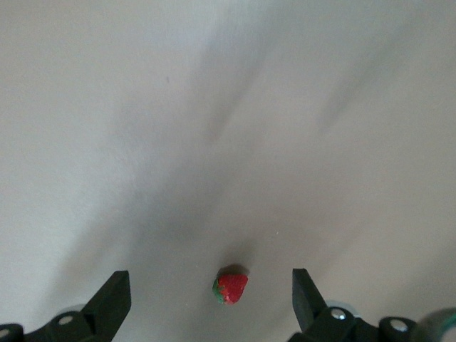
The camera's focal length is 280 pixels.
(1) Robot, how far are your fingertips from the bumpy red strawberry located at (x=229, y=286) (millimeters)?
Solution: about 136mm
